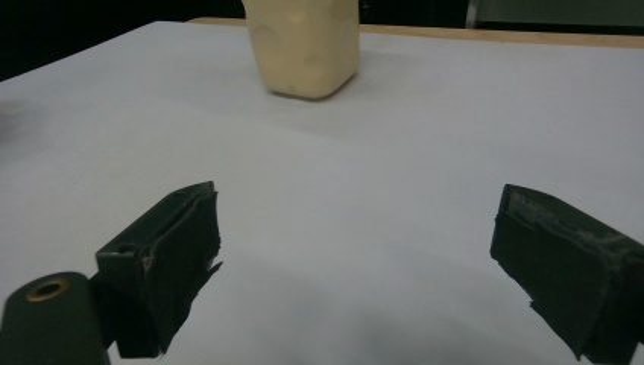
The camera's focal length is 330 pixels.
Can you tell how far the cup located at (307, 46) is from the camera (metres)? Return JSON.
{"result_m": 0.271}

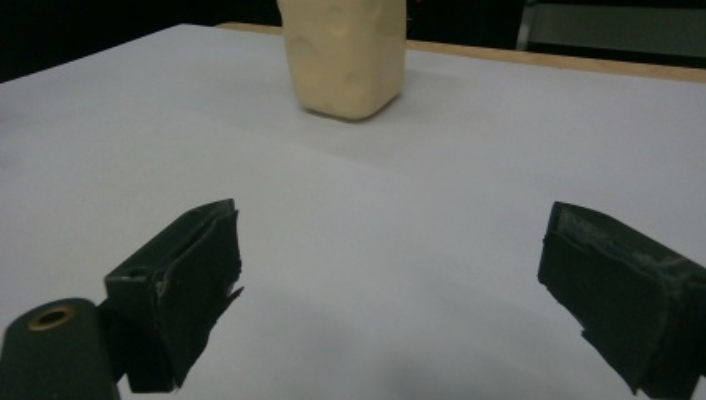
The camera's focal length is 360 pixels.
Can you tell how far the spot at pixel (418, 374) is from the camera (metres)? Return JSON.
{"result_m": 0.147}

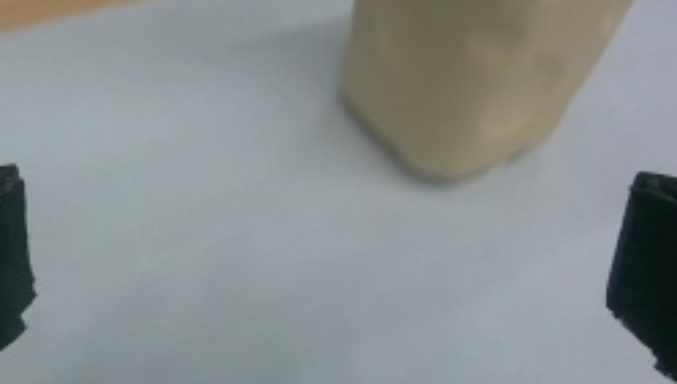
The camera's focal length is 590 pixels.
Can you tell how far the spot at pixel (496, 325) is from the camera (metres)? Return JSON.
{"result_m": 0.224}

